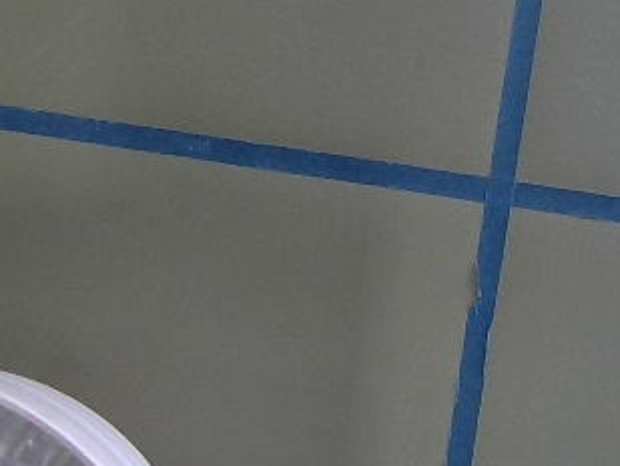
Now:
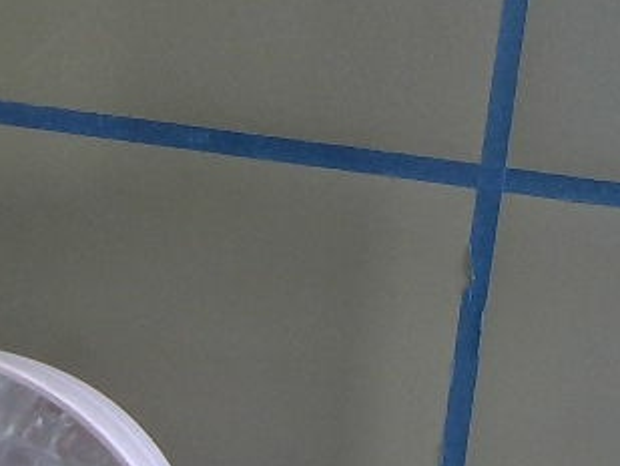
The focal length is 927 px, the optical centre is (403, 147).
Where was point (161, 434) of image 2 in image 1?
[157, 450]
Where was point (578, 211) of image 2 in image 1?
[589, 228]
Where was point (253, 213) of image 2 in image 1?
[254, 225]
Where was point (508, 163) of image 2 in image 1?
[517, 177]
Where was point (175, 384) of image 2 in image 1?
[172, 399]
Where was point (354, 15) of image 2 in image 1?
[360, 21]
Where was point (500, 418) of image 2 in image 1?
[505, 439]
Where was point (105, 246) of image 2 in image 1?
[101, 255]
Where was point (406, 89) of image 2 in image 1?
[413, 98]
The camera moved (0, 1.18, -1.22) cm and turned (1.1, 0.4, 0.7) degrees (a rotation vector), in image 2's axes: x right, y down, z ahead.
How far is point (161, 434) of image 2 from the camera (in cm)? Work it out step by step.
Same point in image 1: (157, 450)
Lens distortion: small
Corrected for the turn = (157, 450) rotated by (-1.1, -0.4, -0.7) degrees = (152, 473)
Disparity in y = 473 - 434 = 39 px
Pixels from centre = 473 - 147 = 326 px
Depth = (focal length × move down - pixels from centre × move ahead) / disparity = (927 × 1.18 - 326 × (-1.22)) / 39 = (1093.86 - (-397.72)) / 39 = 1491.58 / 39 = 38.2 cm
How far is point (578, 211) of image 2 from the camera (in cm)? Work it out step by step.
Same point in image 1: (589, 228)
Lens distortion: small
Corrected for the turn = (589, 228) rotated by (-1.1, -0.4, -0.7) degrees = (584, 244)
Disparity in y = 244 - 211 = 33 px
Pixels from centre = 244 - 147 = 97 px
Depth = (focal length × move down - pixels from centre × move ahead) / disparity = (927 × 1.18 - 97 × (-1.22)) / 33 = (1093.86 - (-118.34)) / 33 = 1212.2 / 33 = 36.7 cm
